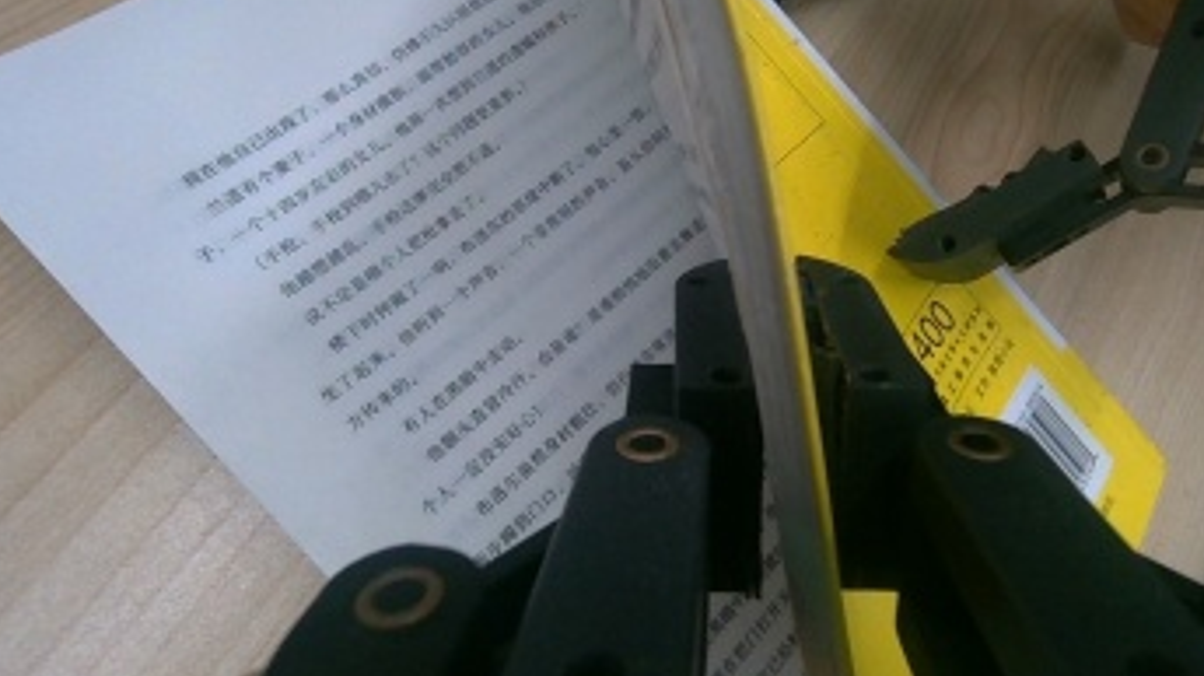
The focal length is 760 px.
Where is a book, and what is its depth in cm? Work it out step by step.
Position in the image: (348, 169)
Opposite edges: (277, 518), (829, 81)
Apparent span = sqrt((829 - 277)^2 + (518 - 81)^2) = 704 px
Physical span ≈ 14.7 cm
Distance = focal length * physical span / apparent span = 760 * 14.7 / 704 = 15.9 cm
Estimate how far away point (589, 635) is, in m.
0.049
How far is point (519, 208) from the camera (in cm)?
16.7
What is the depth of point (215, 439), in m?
0.139
